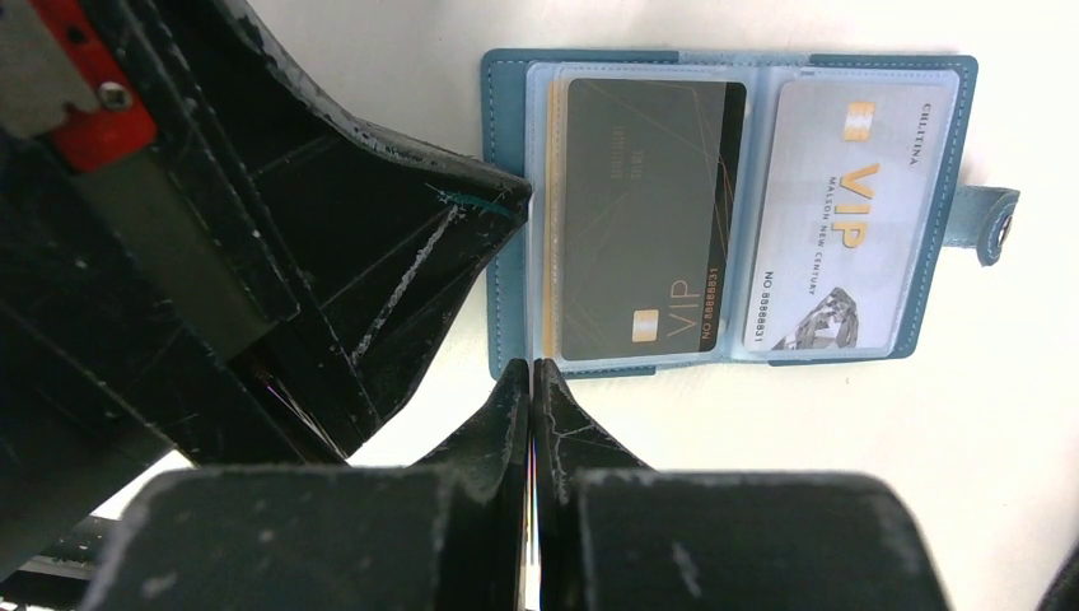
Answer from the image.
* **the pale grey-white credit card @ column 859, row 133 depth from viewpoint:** 17.5 centimeters.
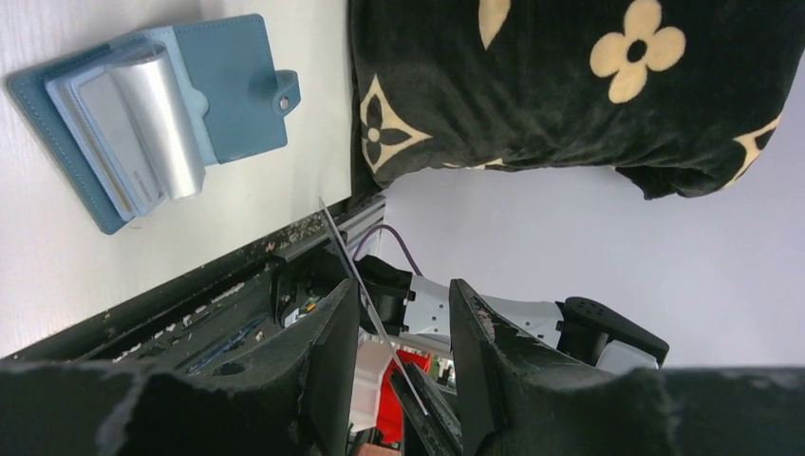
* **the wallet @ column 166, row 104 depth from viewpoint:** 25.1 centimeters.
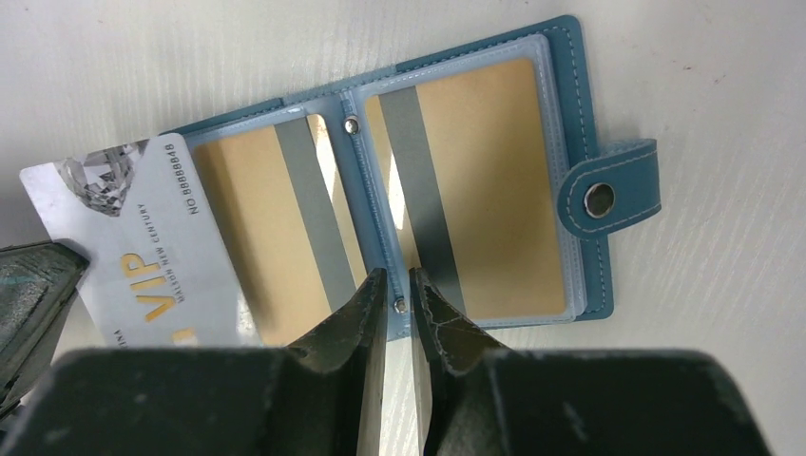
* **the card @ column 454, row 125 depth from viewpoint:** 13.0 centimeters.
